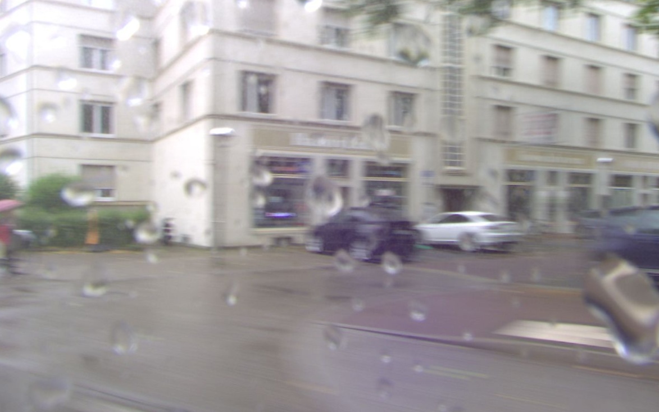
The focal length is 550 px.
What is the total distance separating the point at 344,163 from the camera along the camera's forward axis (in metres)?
23.7

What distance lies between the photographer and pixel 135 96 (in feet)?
91.4

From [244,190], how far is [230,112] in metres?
2.87

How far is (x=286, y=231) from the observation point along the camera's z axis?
22149mm

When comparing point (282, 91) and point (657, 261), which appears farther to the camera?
point (282, 91)

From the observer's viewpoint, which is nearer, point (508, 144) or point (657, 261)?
point (657, 261)

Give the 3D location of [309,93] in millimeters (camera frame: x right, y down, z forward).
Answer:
(-788, -4424, 22639)

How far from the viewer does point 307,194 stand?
22778 millimetres

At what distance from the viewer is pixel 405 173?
2541 centimetres

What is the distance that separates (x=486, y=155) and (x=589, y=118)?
9.06 metres

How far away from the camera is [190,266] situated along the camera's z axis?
15167 mm

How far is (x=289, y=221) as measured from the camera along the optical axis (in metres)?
22.4

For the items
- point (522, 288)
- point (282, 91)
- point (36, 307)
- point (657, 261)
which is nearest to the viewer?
point (36, 307)

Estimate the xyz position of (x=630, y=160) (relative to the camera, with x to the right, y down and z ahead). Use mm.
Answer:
(18789, -2719, 33981)

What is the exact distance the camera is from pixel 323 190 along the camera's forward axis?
22.9 m

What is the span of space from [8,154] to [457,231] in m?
22.1

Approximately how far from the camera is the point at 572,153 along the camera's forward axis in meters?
31.1

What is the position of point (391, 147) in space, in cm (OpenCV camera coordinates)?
(280, -252, 2464)

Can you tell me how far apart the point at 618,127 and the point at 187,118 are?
2559 cm

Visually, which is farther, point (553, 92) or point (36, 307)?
point (553, 92)

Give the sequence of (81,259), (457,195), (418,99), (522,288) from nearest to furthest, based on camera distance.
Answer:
(522,288) → (81,259) → (418,99) → (457,195)

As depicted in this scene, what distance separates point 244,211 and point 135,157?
9.63 metres

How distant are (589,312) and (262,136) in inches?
627
